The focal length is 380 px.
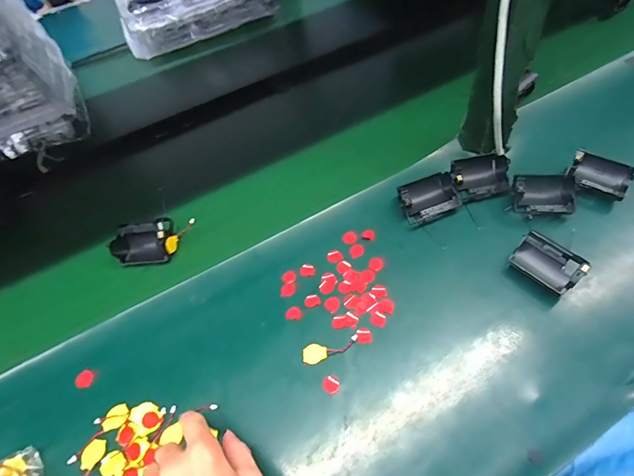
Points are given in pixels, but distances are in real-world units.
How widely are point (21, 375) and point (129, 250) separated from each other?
169 mm

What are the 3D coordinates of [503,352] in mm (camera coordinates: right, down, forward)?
(193, 118, 376)

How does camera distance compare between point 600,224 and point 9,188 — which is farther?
point 9,188

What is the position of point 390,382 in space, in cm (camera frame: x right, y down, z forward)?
(7.5, 14.5, 37.5)

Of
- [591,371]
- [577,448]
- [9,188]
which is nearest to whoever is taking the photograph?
[577,448]

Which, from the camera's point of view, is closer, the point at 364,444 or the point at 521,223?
the point at 364,444

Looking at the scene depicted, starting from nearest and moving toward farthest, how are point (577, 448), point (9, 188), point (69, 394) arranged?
point (577, 448) < point (69, 394) < point (9, 188)

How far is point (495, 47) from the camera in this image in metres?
0.386

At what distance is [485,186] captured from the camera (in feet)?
1.577

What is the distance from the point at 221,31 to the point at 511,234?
730mm

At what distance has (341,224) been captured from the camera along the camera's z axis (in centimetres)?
48.4

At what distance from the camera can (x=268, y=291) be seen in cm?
44.7

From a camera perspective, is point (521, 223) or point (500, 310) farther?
point (521, 223)

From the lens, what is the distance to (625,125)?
0.516 meters

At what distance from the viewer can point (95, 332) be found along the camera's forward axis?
17.63 inches

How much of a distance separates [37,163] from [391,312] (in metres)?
0.591

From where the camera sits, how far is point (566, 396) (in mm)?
348

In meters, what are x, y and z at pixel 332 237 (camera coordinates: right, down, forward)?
(0.021, 0.000, 0.477)

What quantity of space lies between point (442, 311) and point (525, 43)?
0.306 m

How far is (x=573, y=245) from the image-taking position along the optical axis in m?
0.416

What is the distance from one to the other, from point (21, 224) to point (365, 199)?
510 millimetres

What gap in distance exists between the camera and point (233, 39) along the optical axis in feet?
2.830

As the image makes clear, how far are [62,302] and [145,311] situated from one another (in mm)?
148
